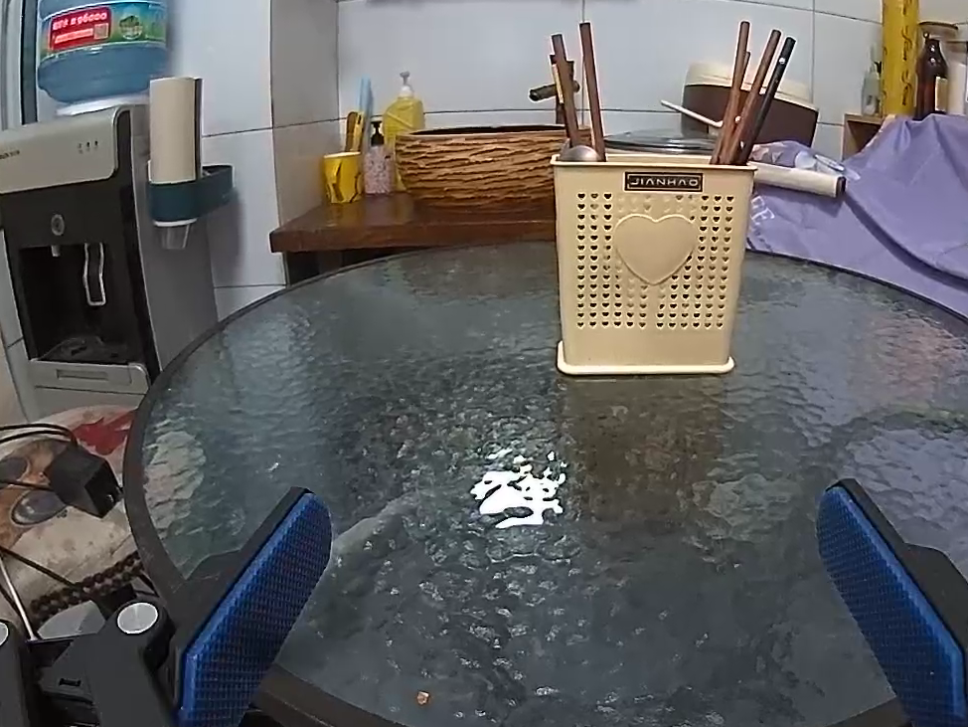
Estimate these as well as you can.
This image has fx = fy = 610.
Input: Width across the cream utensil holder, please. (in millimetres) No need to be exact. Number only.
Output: 130
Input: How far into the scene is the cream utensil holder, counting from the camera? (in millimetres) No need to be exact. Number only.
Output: 424
